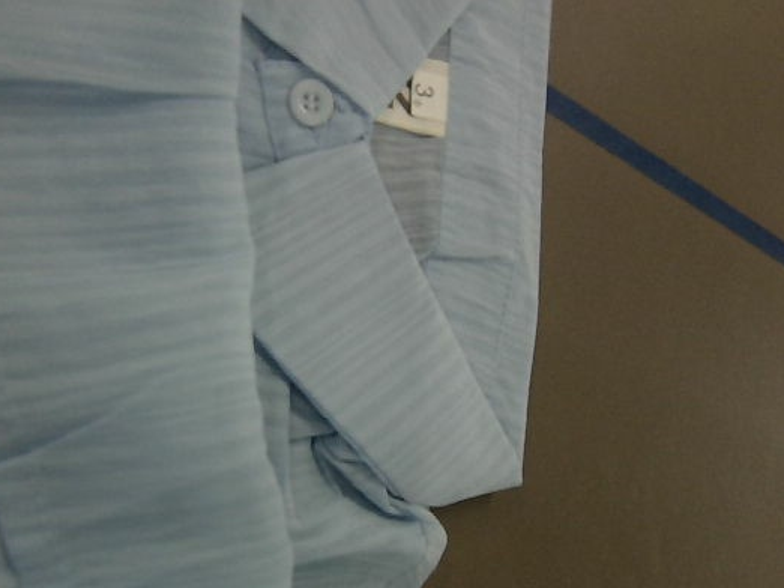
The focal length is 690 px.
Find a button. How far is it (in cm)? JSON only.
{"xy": [311, 100], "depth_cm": 18.7}
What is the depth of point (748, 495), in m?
0.264
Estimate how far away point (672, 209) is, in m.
0.261
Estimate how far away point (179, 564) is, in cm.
14.9
